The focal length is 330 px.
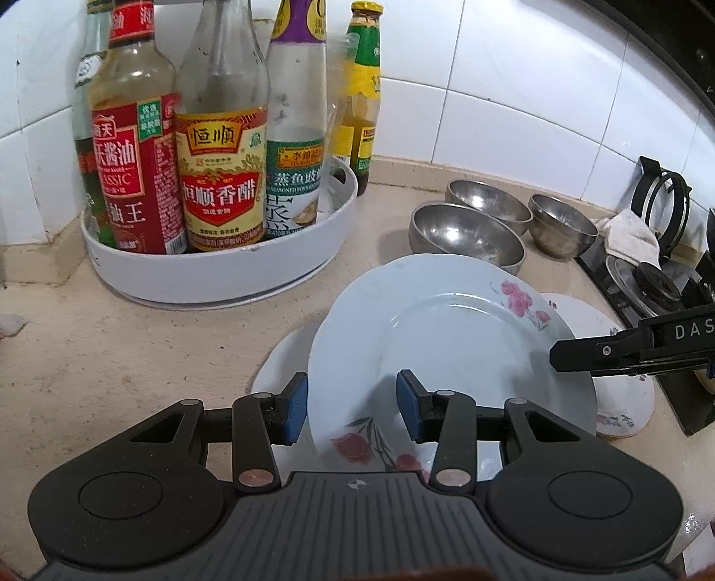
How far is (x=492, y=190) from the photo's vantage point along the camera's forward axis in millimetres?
421

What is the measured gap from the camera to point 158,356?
0.213 m

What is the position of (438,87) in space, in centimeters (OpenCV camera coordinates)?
(12.1, -31.6, 40.9)

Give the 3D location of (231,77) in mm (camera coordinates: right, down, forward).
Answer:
(-74, -133, 156)

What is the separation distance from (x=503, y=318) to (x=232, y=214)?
0.628 ft

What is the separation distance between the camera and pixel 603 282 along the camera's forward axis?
374mm

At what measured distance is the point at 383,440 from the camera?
0.454ft

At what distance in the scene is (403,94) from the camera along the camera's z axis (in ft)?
1.370

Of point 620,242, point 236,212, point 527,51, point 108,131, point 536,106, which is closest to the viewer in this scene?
point 108,131

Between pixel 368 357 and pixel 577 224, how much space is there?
43.2 cm

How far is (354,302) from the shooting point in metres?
0.175

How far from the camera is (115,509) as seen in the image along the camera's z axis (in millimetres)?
41

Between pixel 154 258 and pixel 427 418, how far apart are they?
205mm

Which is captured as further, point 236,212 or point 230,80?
point 236,212

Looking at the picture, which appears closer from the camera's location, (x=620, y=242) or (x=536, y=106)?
(x=536, y=106)

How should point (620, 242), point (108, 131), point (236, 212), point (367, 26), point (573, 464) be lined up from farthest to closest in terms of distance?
point (620, 242)
point (367, 26)
point (236, 212)
point (108, 131)
point (573, 464)

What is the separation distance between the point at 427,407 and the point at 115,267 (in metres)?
0.247

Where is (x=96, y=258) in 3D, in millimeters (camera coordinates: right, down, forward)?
(-223, -37, 220)

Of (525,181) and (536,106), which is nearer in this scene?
(536,106)

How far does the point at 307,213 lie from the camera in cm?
27.9

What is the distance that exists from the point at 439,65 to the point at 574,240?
1.016 feet

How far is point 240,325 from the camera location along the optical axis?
9.76 inches

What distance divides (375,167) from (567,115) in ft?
1.182
